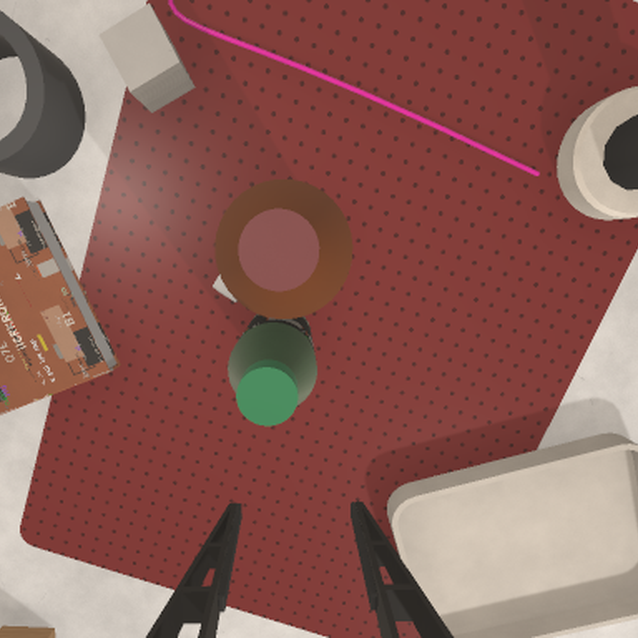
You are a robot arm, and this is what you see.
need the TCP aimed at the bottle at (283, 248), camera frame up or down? up
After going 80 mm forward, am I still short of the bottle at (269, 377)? no
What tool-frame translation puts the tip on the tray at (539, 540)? right: 224 mm, down: 172 mm and forward: 176 mm
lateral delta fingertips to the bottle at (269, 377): left: 12 mm
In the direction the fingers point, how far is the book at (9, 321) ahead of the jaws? about 172 mm
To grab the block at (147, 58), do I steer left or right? left
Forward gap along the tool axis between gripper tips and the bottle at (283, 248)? about 21 mm
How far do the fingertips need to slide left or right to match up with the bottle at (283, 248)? left: 5 mm
